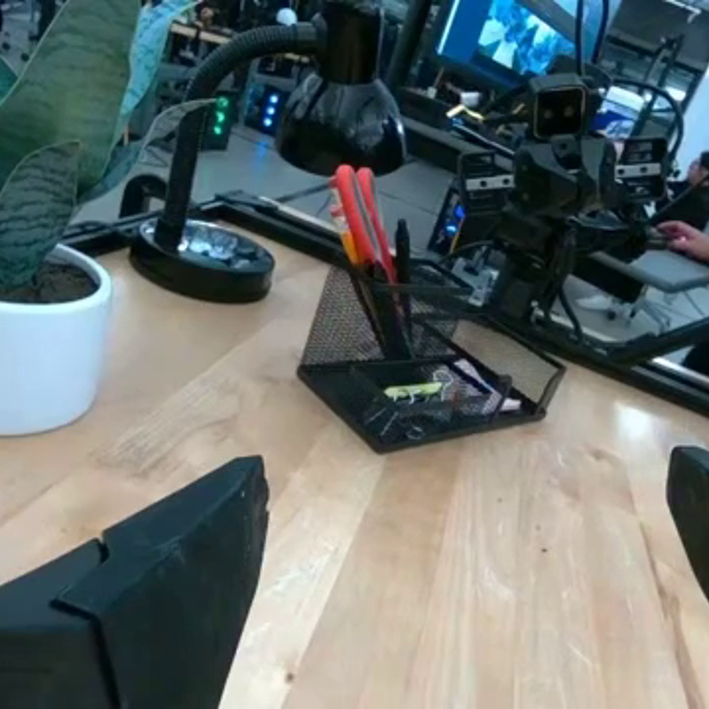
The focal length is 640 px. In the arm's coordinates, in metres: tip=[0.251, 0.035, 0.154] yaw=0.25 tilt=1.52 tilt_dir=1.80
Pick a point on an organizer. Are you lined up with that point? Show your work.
Organizer: pixel (444, 353)
Where the gripper would land, going straight down: below the picture
Error right in the picture: about 0.063 m
Error up in the picture: about 0.384 m
Picture right, in the arm's axes = (cos(yaw), sin(yaw)) = (cos(0.25), sin(0.25)) = (0.969, 0.247)
Picture up, in the arm's axes = (-sin(yaw), cos(yaw)) = (-0.247, 0.969)
Move = error right * picture right + error up * picture up = 0.063 * (0.969, 0.247) + 0.384 * (-0.247, 0.969) = (-0.034, 0.388) m
Target = tip + move = (0.251, 0.035) + (-0.034, 0.388) = (0.217, 0.423) m
Length of the move = sqrt((-0.034)^2 + 0.388^2) = 0.389 m
Lined up (within 0.02 m)? 0.389 >= 0.02, so no
